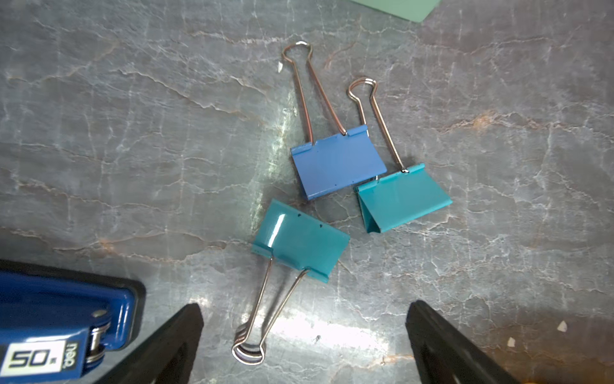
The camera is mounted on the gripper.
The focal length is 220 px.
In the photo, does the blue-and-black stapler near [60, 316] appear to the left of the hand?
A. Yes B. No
A
